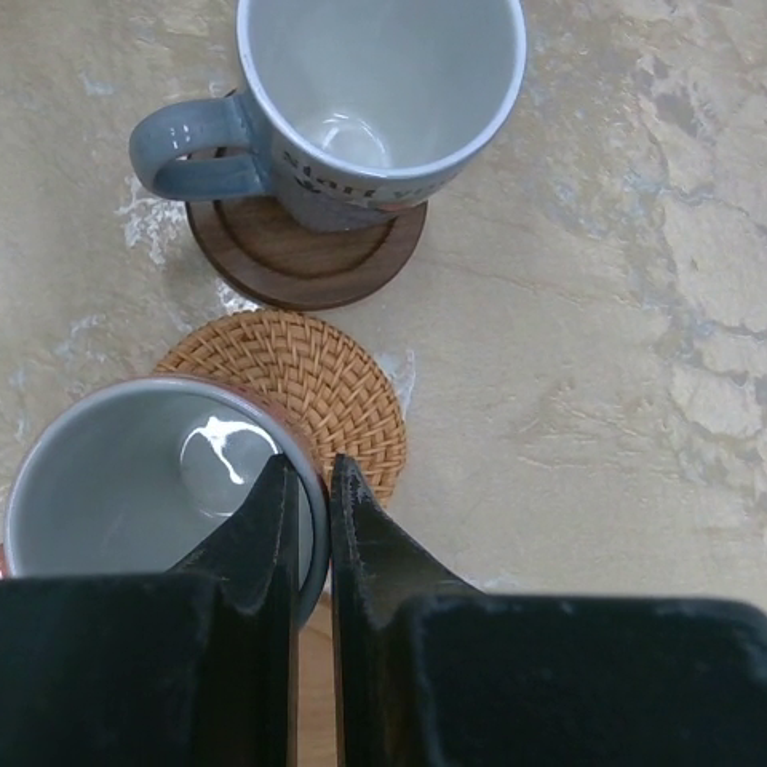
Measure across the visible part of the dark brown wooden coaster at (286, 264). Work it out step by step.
True size ≈ 7.4 cm
Edge pixels: (203, 252), (408, 258)
Size in pixels = sqrt((408 - 203)^2 + (258 - 252)^2) = 205 px
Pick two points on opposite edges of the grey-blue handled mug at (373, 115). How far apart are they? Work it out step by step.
True size ≈ 8.7 cm
Edge pixels: (149, 115), (507, 115)
Size in pixels = 507 - 149 = 358 px
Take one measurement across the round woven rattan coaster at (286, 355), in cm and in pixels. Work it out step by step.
True size ≈ 8.6 cm
Edge pixels: (206, 324), (407, 452)
Size in pixels = sqrt((407 - 206)^2 + (452 - 324)^2) = 238 px
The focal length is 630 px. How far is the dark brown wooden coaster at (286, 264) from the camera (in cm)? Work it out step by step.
Distance from the camera = focal length * true size / size in pixels = 630 * 7.4 / 205 = 22.7 cm
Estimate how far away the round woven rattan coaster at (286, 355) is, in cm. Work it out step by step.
Distance from the camera = focal length * true size / size in pixels = 630 * 8.6 / 238 = 22.8 cm
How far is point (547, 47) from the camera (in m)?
0.25
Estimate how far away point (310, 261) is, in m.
0.23
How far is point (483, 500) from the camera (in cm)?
23.9
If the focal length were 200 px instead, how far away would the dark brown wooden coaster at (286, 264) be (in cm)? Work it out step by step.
Distance from the camera = focal length * true size / size in pixels = 200 * 7.4 / 205 = 7.2 cm
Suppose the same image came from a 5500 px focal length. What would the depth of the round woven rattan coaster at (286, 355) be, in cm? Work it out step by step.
Distance from the camera = focal length * true size / size in pixels = 5500 * 8.6 / 238 = 198.7 cm
